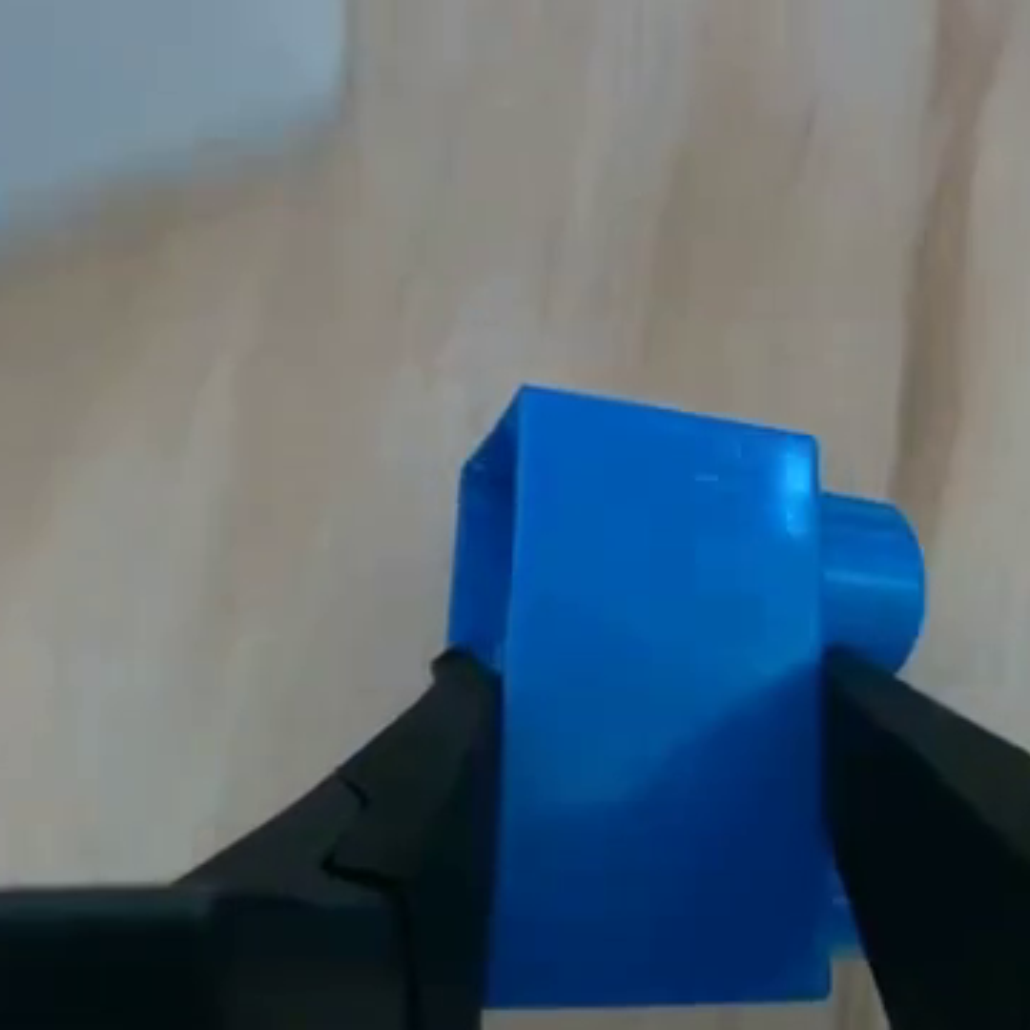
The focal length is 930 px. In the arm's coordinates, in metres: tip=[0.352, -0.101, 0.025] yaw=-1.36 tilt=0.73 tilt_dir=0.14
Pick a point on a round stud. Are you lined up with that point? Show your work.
Round stud: at (879, 576)
Where the gripper would land if lowered straight down: (651, 685)
Error right in the image ≈ 0.028 m
Error up in the image ≈ 0.013 m
Image right, in the arm's axes = (cos(yaw), sin(yaw)) = (cos(-1.36), sin(-1.36)) = (0.209, -0.978)
Image up, in the arm's axes = (-sin(yaw), cos(yaw)) = (0.978, 0.209)
Move = error right × image right + error up × image up = 0.028 × (0.209, -0.978) + 0.013 × (0.978, 0.209) = (0.019, -0.025) m
New position = tip + move = (0.352, -0.101) + (0.019, -0.025) = (0.371, -0.126) m
Length of the move = √(0.019² + (-0.025)²) = 0.031 m
Lined up (within 0.02 m)? 0.031 ≥ 0.02, so no
